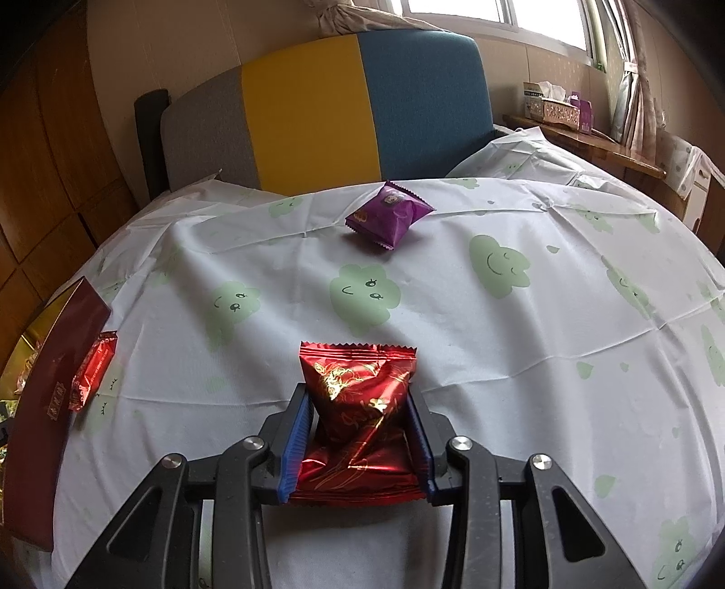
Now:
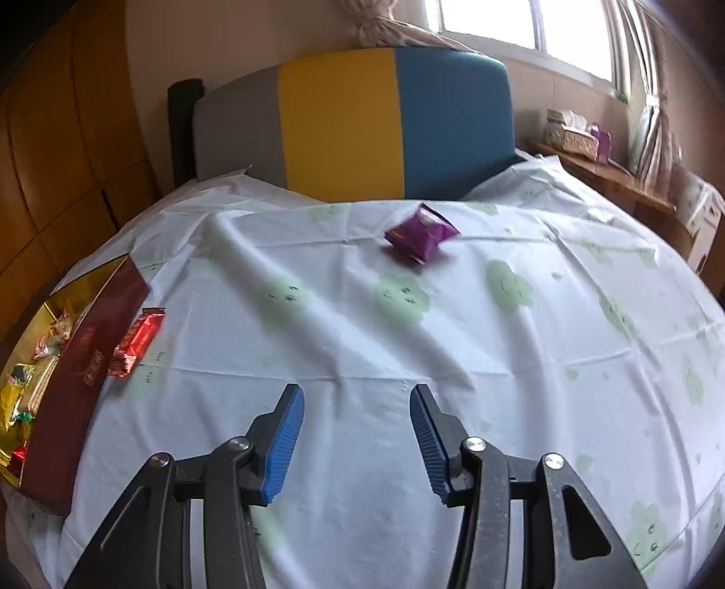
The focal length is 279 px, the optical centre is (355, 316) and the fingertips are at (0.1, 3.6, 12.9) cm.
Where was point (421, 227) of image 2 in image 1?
[386, 207]
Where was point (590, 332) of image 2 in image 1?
[600, 312]
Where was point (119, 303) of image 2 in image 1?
[81, 329]
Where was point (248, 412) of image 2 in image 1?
[192, 447]
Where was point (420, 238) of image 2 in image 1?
[386, 220]
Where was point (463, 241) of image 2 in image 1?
[438, 218]
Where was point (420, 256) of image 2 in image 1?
[386, 240]
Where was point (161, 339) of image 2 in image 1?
[115, 365]
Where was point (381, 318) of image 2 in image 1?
[340, 321]
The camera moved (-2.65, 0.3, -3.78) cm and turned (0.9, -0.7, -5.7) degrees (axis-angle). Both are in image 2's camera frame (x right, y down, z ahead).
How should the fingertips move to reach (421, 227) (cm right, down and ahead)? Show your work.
Same point in image 1: (386, 207)
Lens distortion: too large to triangulate
Depth ≈ 24.8 cm
Right of the camera ≈ 6.3 cm
Down from the camera ≈ -8.4 cm
Offset = (right, down, depth) - fingertips = (6.3, -8.4, 24.8) - (0.1, 3.6, 12.9) = (6.2, -12.0, 11.9) cm
Between the fingers? no
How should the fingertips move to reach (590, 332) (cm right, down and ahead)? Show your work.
Same point in image 1: (600, 312)
Lens distortion: too large to triangulate
Depth ≈ 16.8 cm
Right of the camera ≈ 19.3 cm
Down from the camera ≈ 1.4 cm
Offset = (right, down, depth) - fingertips = (19.3, 1.4, 16.8) - (0.1, 3.6, 12.9) = (19.2, -2.2, 3.9) cm
Between the fingers? no
